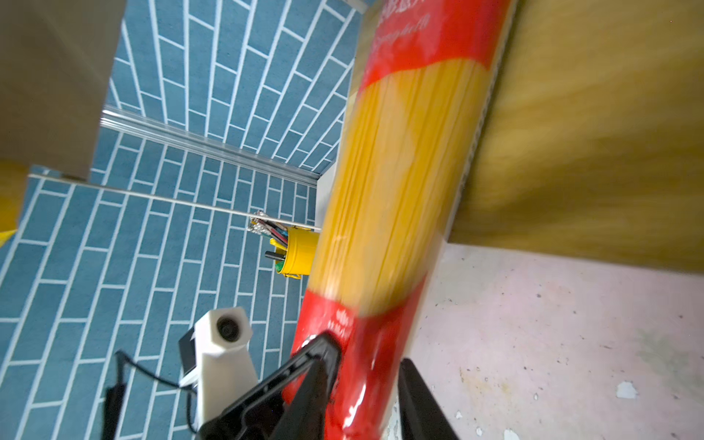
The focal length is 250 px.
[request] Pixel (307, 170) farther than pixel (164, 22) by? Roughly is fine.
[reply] In this image, pixel (307, 170) is behind pixel (164, 22) by roughly 378 millimetres.
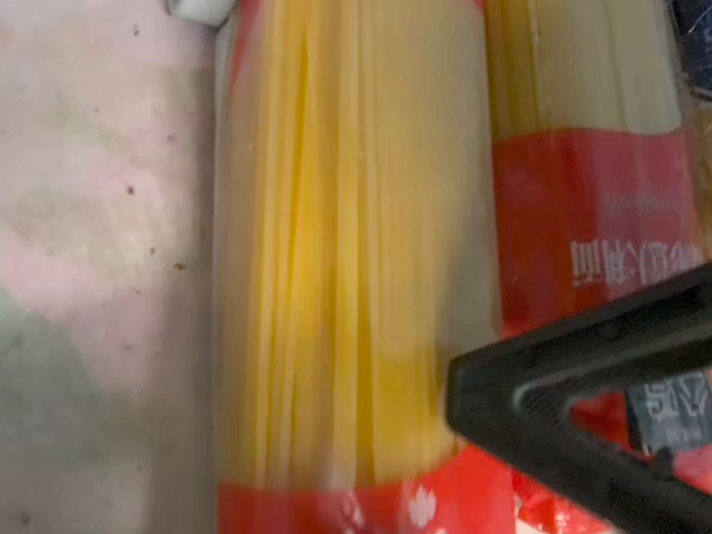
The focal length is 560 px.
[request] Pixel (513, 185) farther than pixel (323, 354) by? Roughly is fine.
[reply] In this image, pixel (513, 185) is behind pixel (323, 354) by roughly 55 millimetres.
